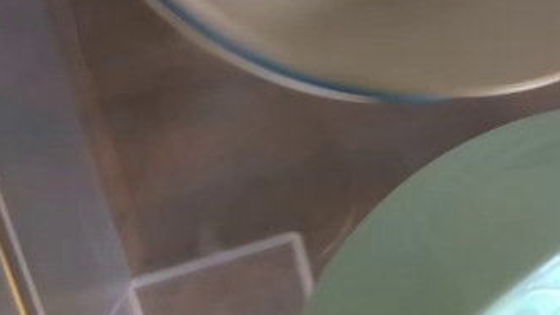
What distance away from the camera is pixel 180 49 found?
0.691ft

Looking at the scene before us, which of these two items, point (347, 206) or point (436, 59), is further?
point (347, 206)

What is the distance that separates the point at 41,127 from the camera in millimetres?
203

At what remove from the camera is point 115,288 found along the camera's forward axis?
0.699 ft

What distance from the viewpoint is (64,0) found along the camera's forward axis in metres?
0.202

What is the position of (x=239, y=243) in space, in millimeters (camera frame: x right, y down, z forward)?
(-16, 35, 221)

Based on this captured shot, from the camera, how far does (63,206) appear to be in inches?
8.14

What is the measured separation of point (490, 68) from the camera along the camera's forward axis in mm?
145

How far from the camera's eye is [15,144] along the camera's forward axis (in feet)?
0.663

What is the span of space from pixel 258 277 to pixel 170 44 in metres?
0.098

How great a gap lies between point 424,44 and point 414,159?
8.3 cm

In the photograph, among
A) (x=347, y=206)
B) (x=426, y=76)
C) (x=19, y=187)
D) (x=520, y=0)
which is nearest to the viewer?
(x=426, y=76)

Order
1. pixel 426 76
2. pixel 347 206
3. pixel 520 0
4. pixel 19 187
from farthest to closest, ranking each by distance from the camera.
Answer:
pixel 347 206
pixel 19 187
pixel 520 0
pixel 426 76

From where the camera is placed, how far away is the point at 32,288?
20.7 cm

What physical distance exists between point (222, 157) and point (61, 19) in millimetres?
77

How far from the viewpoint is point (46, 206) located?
8.10 inches

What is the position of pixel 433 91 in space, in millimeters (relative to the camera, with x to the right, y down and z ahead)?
(36, -15, 128)

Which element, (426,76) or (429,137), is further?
(429,137)

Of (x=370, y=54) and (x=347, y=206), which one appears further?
(x=347, y=206)

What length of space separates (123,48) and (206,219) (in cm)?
7.2

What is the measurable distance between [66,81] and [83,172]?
3.4 centimetres

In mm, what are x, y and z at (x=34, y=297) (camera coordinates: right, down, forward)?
(-94, 53, 207)

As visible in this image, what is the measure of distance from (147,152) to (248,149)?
3.9 centimetres
